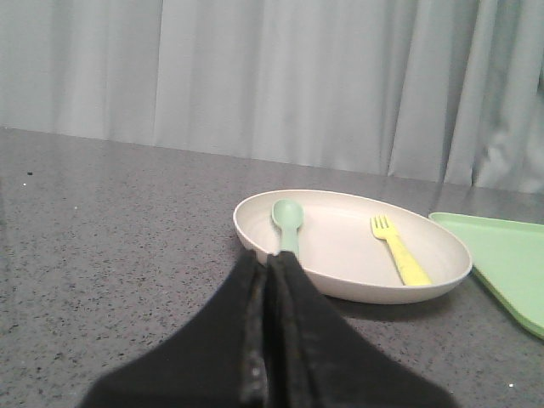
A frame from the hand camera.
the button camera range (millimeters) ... not visible
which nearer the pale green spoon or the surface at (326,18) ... pale green spoon
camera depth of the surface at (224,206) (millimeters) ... 514
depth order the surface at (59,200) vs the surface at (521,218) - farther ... surface at (521,218)
